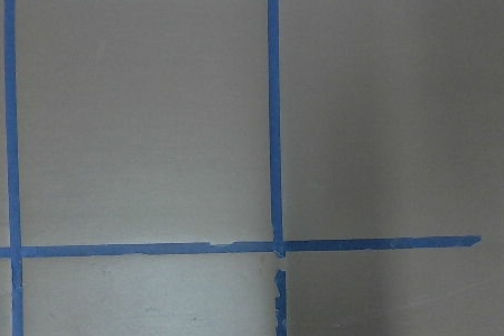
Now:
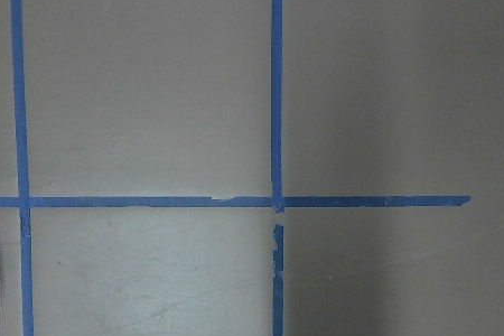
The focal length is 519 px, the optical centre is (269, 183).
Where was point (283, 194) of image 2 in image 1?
[285, 238]
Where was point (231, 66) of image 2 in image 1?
[228, 108]
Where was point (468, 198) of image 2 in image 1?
[478, 238]
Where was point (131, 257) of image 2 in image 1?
[127, 307]
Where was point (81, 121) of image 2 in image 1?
[74, 167]
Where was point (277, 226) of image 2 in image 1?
[279, 272]
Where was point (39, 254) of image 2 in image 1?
[31, 307]
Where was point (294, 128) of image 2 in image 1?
[293, 169]
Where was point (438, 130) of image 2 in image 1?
[443, 168]
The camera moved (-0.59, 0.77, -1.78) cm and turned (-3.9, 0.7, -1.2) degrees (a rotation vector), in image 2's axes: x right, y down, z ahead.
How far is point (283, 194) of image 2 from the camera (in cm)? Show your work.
Same point in image 1: (285, 238)
Lens distortion: small
Corrected for the turn = (285, 238) rotated by (3.9, -0.7, 1.2) degrees = (278, 203)
Parallax in y = 203 - 194 = 9 px, too small to triangulate
Depth ≈ 49.6 cm
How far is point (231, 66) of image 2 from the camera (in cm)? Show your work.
Same point in image 1: (228, 108)
Lens distortion: small
Corrected for the turn = (228, 108) rotated by (3.9, -0.7, 1.2) degrees = (223, 70)
Parallax in x = 223 - 231 = -8 px, too small to triangulate
Depth ≈ 48.6 cm
